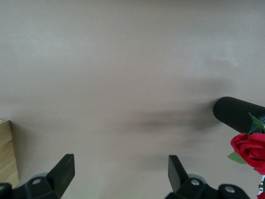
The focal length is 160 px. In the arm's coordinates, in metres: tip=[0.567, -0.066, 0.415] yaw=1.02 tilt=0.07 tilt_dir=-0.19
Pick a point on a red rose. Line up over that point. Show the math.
Red rose: at (251, 149)
Spot straight below the gripper: (126, 96)
Error right in the image ≈ 0.230 m
Error up in the image ≈ -0.056 m
Image right, in the arm's axes = (cos(yaw), sin(yaw)) = (cos(1.02), sin(1.02)) = (0.523, 0.852)
Image up, in the arm's axes = (-sin(yaw), cos(yaw)) = (-0.852, 0.523)
Move = error right × image right + error up × image up = 0.230 × (0.523, 0.852) + (-0.056) × (-0.852, 0.523) = (0.168, 0.167) m
New position = tip + move = (0.567, -0.066) + (0.168, 0.167) = (0.735, 0.101) m
Distance to move = √(0.168² + 0.167²) = 0.237 m
Lined up before moving (within 0.02 m)? 0.237 ≥ 0.02, so no
